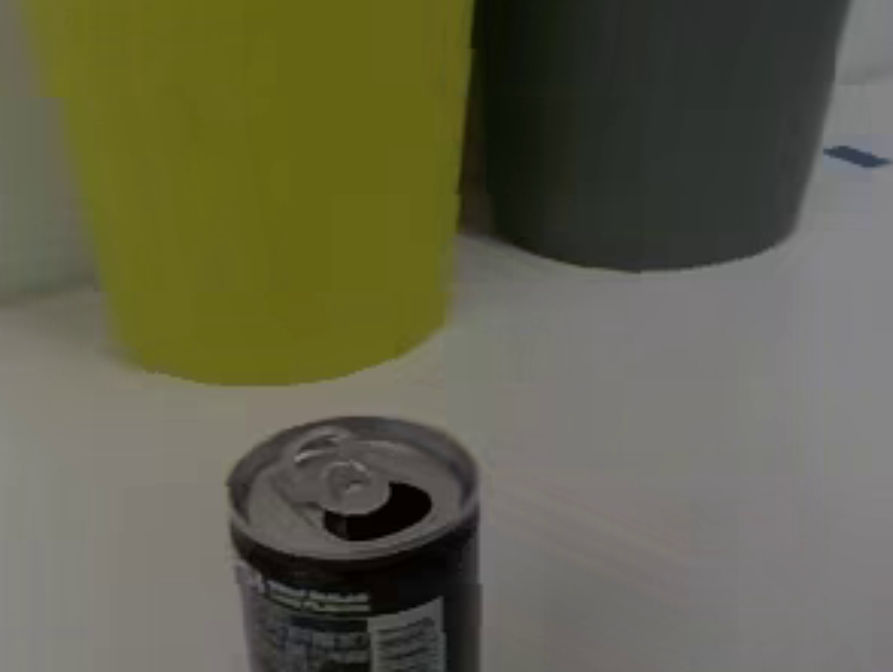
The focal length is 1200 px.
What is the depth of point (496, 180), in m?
0.607
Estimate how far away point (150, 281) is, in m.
0.504
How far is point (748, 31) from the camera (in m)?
0.507
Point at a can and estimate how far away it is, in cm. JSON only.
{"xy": [359, 579], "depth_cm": 22.9}
